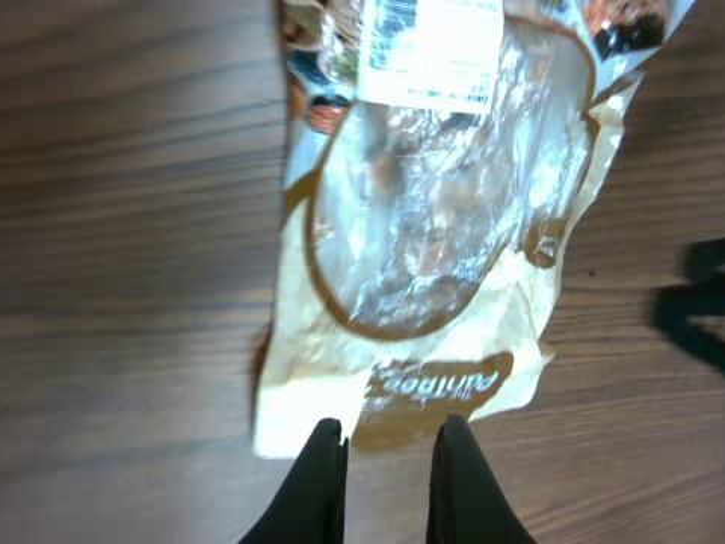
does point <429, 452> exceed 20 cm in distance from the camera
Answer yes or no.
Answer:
yes
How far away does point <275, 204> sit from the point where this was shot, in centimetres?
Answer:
About 20.0 cm.
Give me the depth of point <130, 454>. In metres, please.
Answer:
Approximately 0.221 m.
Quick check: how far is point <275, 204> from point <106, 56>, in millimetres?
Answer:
I get 77 mm.
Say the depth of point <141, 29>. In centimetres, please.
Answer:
Approximately 16.5 cm.
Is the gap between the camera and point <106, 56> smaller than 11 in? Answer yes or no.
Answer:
yes
